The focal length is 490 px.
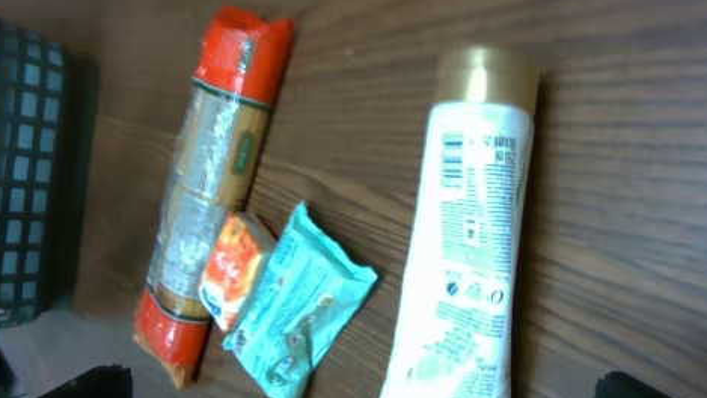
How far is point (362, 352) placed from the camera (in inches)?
11.92

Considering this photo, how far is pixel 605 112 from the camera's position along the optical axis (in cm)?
22.4

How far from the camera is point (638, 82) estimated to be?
0.216 meters

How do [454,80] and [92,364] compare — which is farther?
[92,364]

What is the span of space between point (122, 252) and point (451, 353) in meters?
0.433

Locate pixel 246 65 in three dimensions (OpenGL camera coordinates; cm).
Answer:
(-7.9, 9.8, -36.6)

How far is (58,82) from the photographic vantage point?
58.9cm

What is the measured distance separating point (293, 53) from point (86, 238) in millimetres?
400

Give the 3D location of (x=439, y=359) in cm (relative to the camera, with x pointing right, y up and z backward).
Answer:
(4.1, -7.6, -22.8)

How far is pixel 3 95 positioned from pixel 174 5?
219 millimetres

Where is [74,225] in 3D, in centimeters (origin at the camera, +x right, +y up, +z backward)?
(-35.3, -3.4, -62.1)

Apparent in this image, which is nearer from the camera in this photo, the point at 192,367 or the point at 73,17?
the point at 192,367

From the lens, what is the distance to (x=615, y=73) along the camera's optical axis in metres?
0.223

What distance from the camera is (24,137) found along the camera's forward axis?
565 mm

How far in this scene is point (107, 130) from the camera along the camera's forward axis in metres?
0.598

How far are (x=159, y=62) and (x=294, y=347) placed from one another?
362 mm

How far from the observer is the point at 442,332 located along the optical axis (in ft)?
0.749

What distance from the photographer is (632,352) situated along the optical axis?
20.5 centimetres

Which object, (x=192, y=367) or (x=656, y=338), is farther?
(x=192, y=367)

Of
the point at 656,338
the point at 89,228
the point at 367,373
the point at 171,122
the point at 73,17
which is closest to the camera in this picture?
the point at 656,338

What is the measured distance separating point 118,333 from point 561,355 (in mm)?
471

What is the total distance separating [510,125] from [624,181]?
0.190 feet

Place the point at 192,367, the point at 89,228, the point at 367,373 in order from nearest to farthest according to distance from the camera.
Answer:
1. the point at 367,373
2. the point at 192,367
3. the point at 89,228
